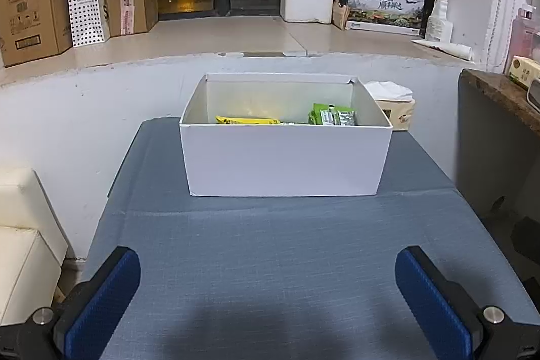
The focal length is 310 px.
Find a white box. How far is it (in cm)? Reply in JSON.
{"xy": [229, 161], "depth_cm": 41.6}
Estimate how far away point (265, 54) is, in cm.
65.1
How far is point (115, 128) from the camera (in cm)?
68.1
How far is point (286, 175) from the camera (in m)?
0.433
